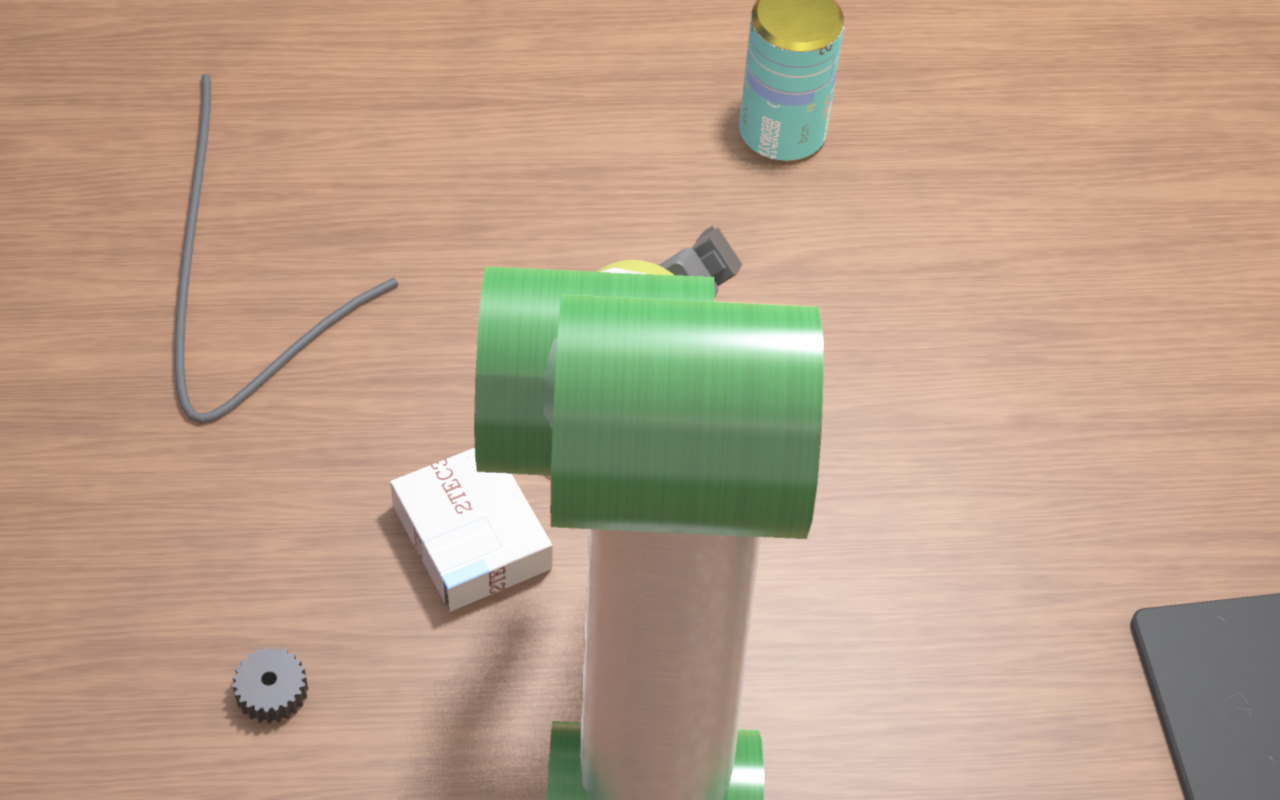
Estimate how far from the lens the can near (790,76) is. Answer in meters.
1.50 metres.
distance the gear near (274,695) and the can near (790,76)
Answer in meters.
0.57 metres.
How far does the box near (470,529) lie from the point of view of this shot in meters?
1.34 metres.
Can you estimate how far the box near (470,529) is from the point at (737,295) in meters?
0.28 metres.
What distance is the gear near (274,695) from the camera at in meters?
1.28 metres.
Along the viewing direction, how far away is the point at (1129,379) in meters?
1.47 metres.
Is the point at (581,487) more in the foreground than the point at (1225,444)?
Yes.
